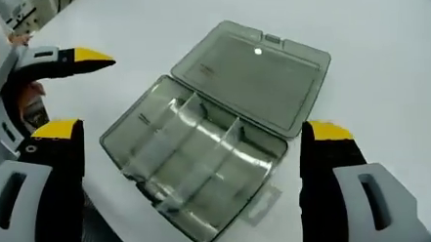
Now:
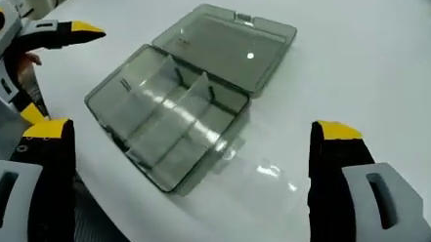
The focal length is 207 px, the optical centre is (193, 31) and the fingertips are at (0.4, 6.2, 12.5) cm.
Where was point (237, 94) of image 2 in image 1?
[273, 139]
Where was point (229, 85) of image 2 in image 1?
[264, 129]
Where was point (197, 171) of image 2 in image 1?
[234, 224]
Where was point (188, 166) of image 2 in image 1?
[224, 219]
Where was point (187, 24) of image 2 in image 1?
[209, 46]
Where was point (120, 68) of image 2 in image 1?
[138, 103]
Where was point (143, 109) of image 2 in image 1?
[168, 152]
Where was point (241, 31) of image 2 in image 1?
[270, 55]
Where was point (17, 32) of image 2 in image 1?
[12, 66]
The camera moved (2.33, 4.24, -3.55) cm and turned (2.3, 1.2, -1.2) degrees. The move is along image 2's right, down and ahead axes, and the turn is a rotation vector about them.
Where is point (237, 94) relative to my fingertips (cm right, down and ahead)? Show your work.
Same point in image 1: (273, 139)
Lens distortion: too large to triangulate
Depth by eye ≈ 19.1 cm
Right of the camera ≈ 4.2 cm
Down from the camera ≈ 6.1 cm
From the fingertips = (right, down, depth) - fingertips = (4.2, 6.1, 19.1) - (0.4, 6.2, 12.5) = (3.8, -0.1, 6.6) cm
Would the fingertips close on that exact spot? no
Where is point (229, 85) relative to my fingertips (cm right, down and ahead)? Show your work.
Same point in image 1: (264, 129)
Lens distortion: too large to triangulate
Depth by eye ≈ 19.3 cm
Right of the camera ≈ 3.5 cm
Down from the camera ≈ 5.2 cm
From the fingertips = (right, down, depth) - fingertips = (3.5, 5.2, 19.3) - (0.4, 6.2, 12.5) = (3.1, -1.0, 6.8) cm
Would the fingertips close on that exact spot? no
